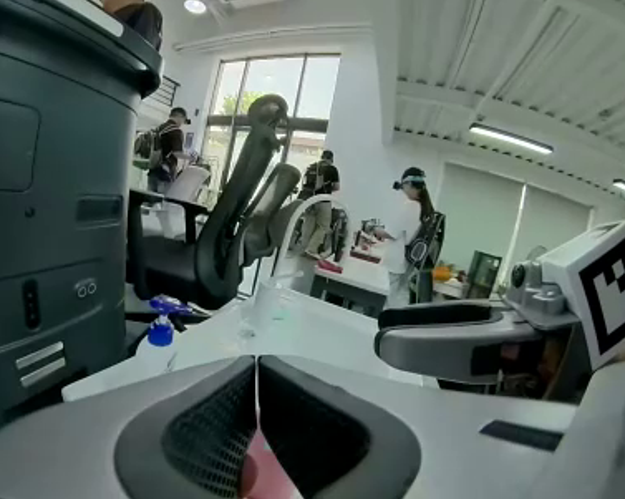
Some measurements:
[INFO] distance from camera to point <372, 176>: 494.3 centimeters
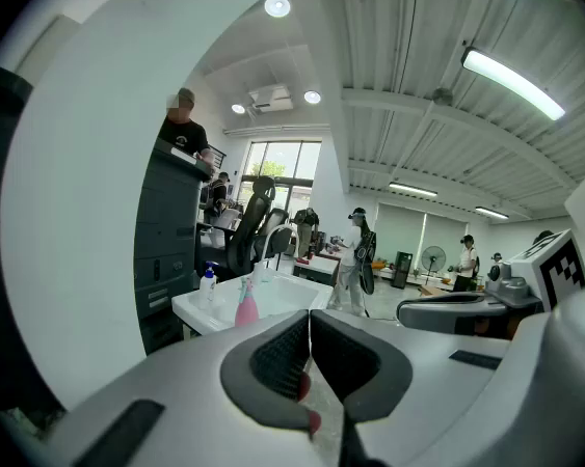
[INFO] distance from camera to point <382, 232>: 471.5 centimeters
